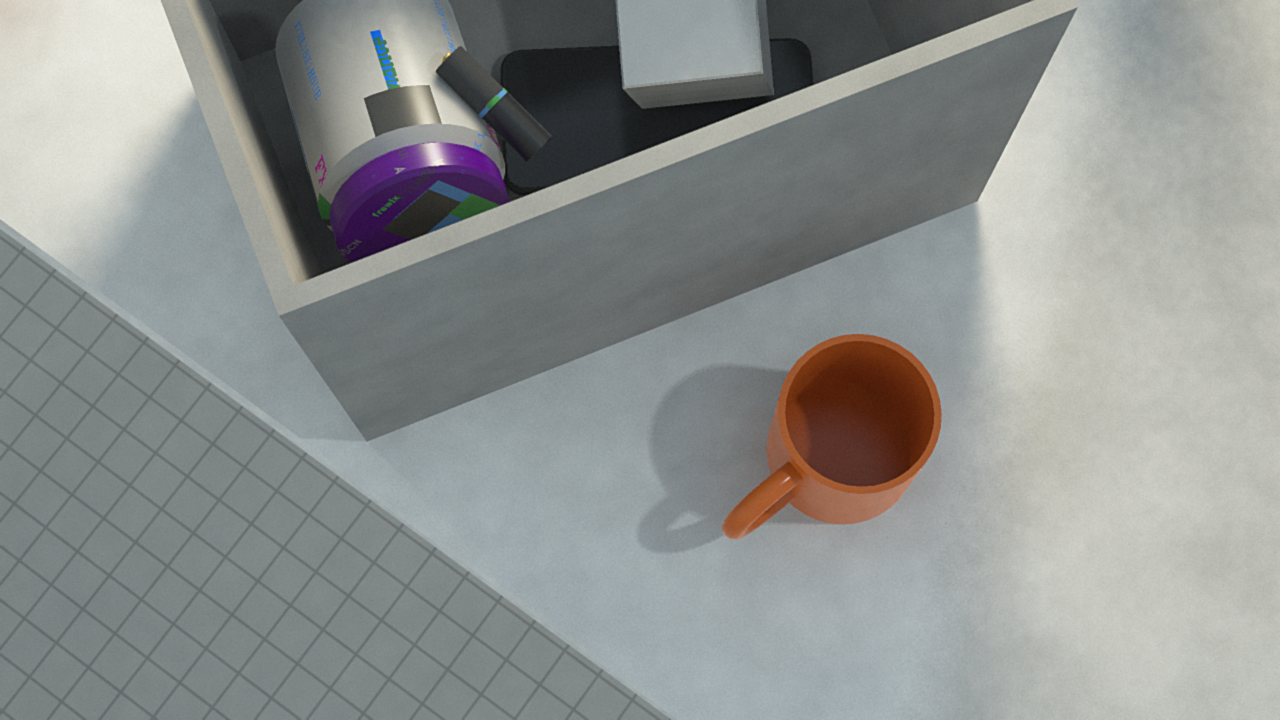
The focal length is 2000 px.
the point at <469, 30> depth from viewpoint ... 36.9 inches.
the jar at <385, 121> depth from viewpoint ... 29.8 inches.
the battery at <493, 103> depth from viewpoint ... 30.3 inches.
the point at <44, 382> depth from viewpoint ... 66.4 inches.
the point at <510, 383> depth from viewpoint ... 35.3 inches.
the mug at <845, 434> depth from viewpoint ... 35.1 inches.
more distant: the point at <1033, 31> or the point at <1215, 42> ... The point at <1215, 42>.
